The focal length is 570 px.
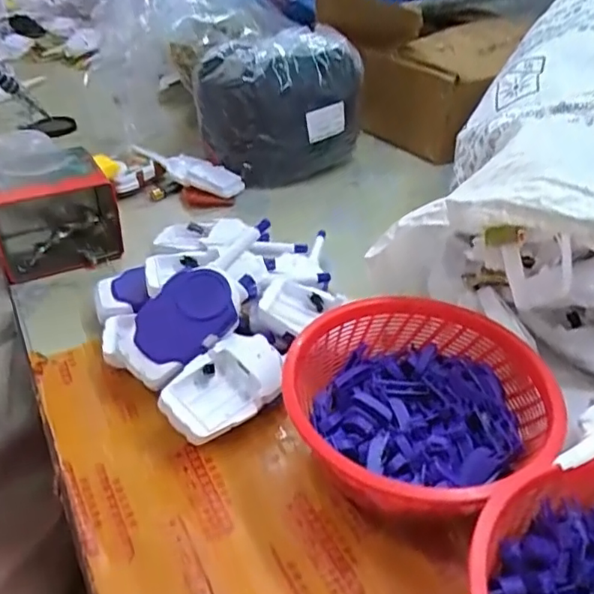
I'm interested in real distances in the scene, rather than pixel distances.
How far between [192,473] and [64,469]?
9.1 centimetres

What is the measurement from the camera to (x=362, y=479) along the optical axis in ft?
1.066

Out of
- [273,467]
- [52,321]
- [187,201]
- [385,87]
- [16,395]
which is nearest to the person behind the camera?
[273,467]

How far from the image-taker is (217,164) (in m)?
0.790

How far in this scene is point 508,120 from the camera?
0.535 meters

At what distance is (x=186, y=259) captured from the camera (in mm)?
537

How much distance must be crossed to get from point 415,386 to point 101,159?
19.71 inches

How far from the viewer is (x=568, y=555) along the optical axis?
1.055 ft

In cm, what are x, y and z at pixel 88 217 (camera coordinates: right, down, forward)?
(-25.6, -9.7, 69.3)

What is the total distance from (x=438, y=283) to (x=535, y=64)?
26.4 cm

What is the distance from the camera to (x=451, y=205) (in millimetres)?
423

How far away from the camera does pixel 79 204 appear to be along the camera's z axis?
68.6cm

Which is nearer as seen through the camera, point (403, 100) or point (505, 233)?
point (505, 233)

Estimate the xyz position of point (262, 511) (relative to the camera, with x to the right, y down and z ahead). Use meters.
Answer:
(-0.024, 0.148, 0.393)

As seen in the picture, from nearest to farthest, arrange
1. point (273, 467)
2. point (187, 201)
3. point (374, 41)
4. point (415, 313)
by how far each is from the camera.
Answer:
point (273, 467)
point (415, 313)
point (187, 201)
point (374, 41)

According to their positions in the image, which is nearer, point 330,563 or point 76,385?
point 330,563

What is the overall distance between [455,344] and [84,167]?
0.425 meters

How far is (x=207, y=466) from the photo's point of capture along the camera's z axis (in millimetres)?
418

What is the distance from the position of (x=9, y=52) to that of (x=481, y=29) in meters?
0.914

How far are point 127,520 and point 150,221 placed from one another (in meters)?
0.478

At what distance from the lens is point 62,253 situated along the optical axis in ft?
2.072

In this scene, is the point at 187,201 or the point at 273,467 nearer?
the point at 273,467

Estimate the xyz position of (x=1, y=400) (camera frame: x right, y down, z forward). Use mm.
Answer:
(-324, 114, 621)
